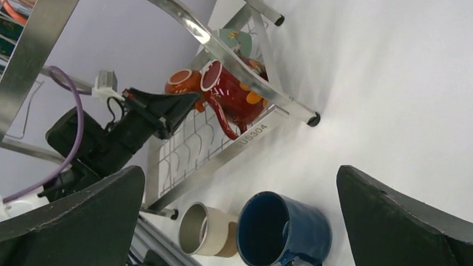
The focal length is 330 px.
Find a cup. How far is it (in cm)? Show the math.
Pixel: (208, 230)
Edge pixels: (206, 255), (210, 208)
Size in the image = √((210 - 206)² + (255 - 208)²) = 47 px
Real size ≈ 6.7 cm
Distance = focal length × real size / size in the image = 330 × 6.7 / 47 = 47.0 cm
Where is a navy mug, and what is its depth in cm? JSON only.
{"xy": [299, 238], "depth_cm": 35.7}
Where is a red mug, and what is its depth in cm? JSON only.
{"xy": [235, 103], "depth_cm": 49.9}
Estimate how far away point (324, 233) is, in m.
0.396
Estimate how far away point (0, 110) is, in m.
0.410
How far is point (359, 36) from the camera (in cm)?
48.8
